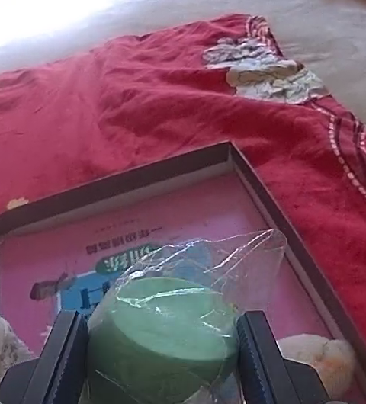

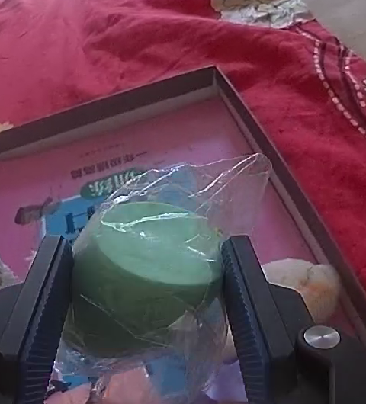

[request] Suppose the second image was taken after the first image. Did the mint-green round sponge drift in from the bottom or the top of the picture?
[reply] The bottom
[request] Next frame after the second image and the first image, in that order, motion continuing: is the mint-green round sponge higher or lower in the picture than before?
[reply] Lower
